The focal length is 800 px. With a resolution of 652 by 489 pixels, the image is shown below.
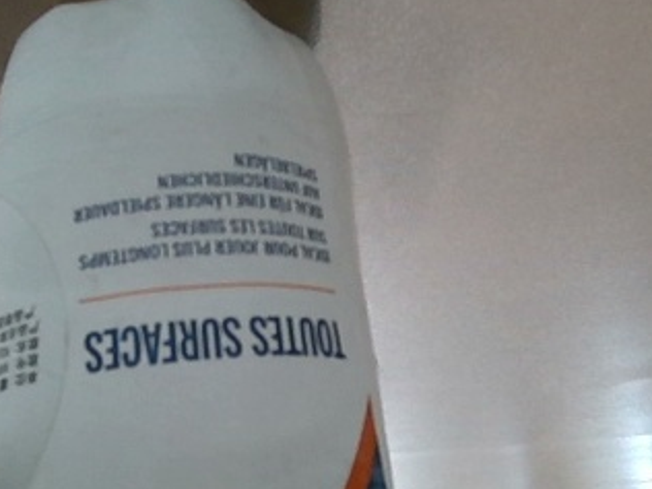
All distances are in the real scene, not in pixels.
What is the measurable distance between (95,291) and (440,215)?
0.527ft

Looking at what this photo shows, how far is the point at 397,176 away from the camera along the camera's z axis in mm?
229

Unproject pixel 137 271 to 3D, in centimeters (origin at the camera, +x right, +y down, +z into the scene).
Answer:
(-2.6, 0.4, 11.0)

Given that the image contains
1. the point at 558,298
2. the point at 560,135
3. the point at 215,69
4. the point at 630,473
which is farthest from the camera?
the point at 630,473

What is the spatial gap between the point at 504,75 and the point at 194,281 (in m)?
0.112

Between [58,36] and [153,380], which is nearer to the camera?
[153,380]

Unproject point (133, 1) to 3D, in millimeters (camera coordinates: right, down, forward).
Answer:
(-33, -42, 134)

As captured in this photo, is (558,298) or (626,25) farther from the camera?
(558,298)

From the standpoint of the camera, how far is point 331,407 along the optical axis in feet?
0.371

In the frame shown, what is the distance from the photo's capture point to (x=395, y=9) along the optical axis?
0.554ft

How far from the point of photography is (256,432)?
105mm

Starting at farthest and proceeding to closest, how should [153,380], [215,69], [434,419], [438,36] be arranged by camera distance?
1. [434,419]
2. [438,36]
3. [215,69]
4. [153,380]

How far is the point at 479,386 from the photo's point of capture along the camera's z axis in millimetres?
432

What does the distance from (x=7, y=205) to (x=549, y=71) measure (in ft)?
0.427

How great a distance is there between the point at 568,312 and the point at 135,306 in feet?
0.875

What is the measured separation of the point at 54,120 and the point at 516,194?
0.159 metres

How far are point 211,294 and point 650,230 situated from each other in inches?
8.27

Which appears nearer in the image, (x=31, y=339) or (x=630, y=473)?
(x=31, y=339)

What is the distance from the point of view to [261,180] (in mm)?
121

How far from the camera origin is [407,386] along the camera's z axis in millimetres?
420

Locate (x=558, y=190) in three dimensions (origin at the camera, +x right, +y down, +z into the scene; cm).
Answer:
(6.9, -1.6, 24.7)

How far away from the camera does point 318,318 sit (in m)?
0.118

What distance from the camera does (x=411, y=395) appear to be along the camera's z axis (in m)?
0.433
